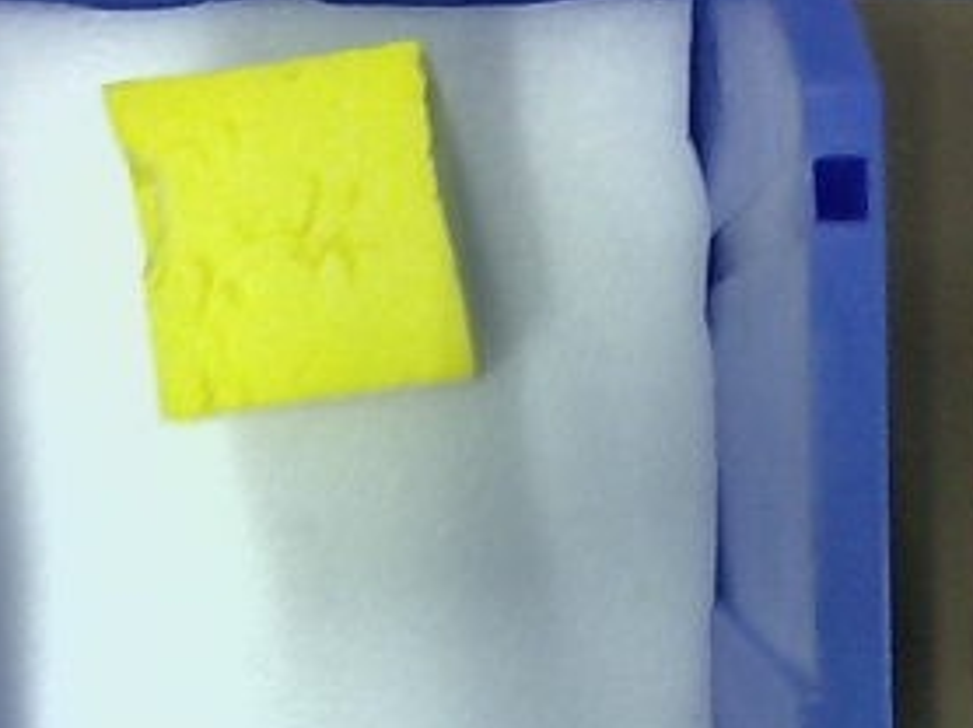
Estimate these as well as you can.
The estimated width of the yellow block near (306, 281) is 5 centimeters.
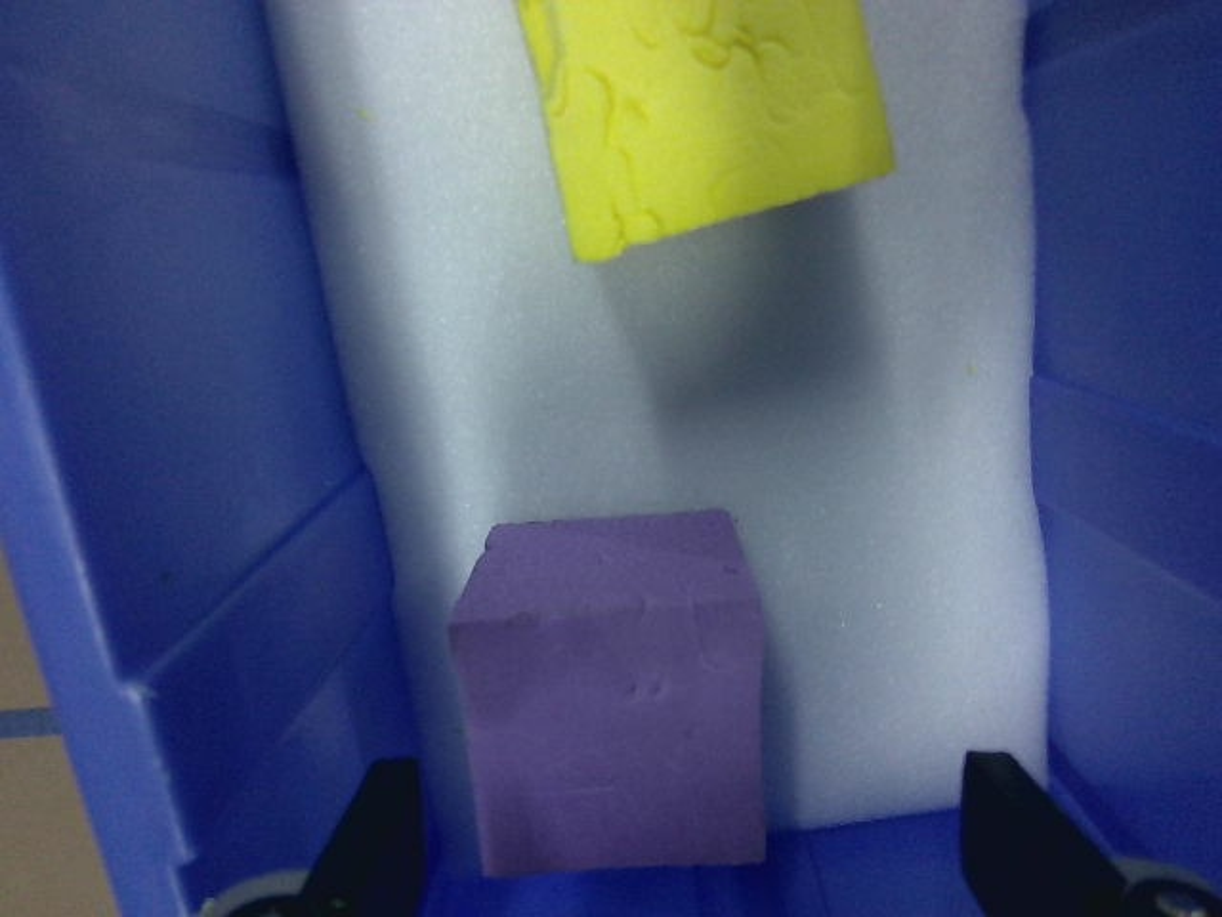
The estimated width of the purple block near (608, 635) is 6 centimeters.
